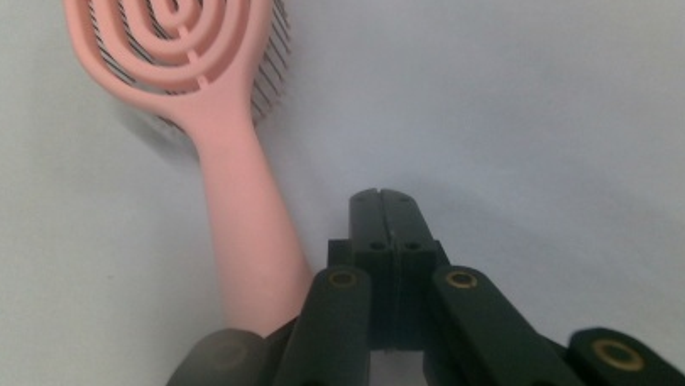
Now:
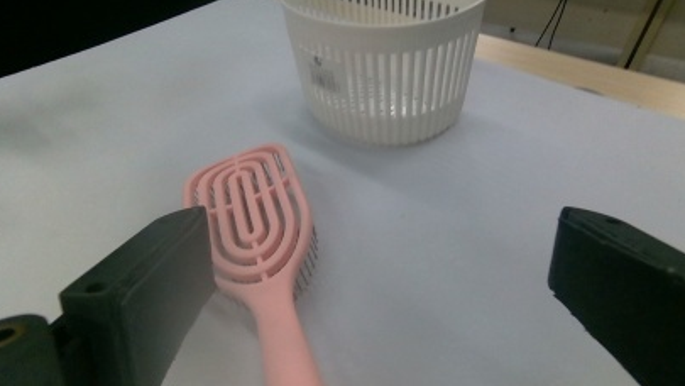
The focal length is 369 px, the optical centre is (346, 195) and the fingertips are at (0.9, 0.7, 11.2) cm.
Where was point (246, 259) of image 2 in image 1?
[171, 56]
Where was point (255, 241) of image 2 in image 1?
[183, 26]
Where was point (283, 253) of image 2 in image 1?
[226, 43]
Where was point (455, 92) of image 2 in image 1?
out of view
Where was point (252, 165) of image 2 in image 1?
out of view
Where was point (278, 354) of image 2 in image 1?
[229, 196]
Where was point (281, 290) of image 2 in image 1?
[230, 102]
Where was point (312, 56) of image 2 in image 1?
out of view
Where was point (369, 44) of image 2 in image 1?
out of view
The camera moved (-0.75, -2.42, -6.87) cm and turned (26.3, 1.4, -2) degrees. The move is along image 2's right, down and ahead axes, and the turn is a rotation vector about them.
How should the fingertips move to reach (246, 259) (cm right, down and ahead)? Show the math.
Same point in image 1: (171, 56)
Lens distortion: small
Without the rotation = (171, 56) rotated by (-26.3, -1.4, 2) degrees = (173, 225)
Shift in x = 173 - 246 = -73 px
Pixels from centre = 173 - 346 = -173 px
Depth = (focal length * move right - pixels from centre * move ahead) / shift = (369 * (-0.75) - (-173) * (-6.87)) / (-73) = (-276.75 - 1188.51) / (-73) = -1465.26 / (-73) = 20.1 cm
Right of the camera = (x - centre x) * depth / focal length = (246 - 346) * 20.1 / 369 = -5.4 cm
Down from the camera = (y - centre y) * depth / focal length = (259 - 195) * 20.1 / 369 = 3.5 cm
Offset = (right, down, depth) - fingertips = (-5.4, 3.5, 20.1) - (0.9, 0.7, 11.2) = (-6.3, 2.8, 8.9) cm
Is that point where the fingertips would close? no
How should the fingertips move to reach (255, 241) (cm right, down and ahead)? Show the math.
Same point in image 1: (183, 26)
Lens distortion: small
Without the rotation = (183, 26) rotated by (-26.3, -1.4, 2) degrees = (191, 200)
Shift in x = 191 - 255 = -64 px
Pixels from centre = 191 - 346 = -155 px
Depth = (focal length * move right - pixels from centre * move ahead) / shift = (369 * (-0.75) - (-155) * (-6.87)) / (-64) = (-276.75 - 1064.85) / (-64) = -1341.6 / (-64) = 21.0 cm
Right of the camera = (x - centre x) * depth / focal length = (255 - 346) * 21.0 / 369 = -5.2 cm
Down from the camera = (y - centre y) * depth / focal length = (241 - 195) * 21.0 / 369 = 2.6 cm
Offset = (right, down, depth) - fingertips = (-5.2, 2.6, 21.0) - (0.9, 0.7, 11.2) = (-6.1, 1.9, 9.8) cm
Is that point where the fingertips would close? no
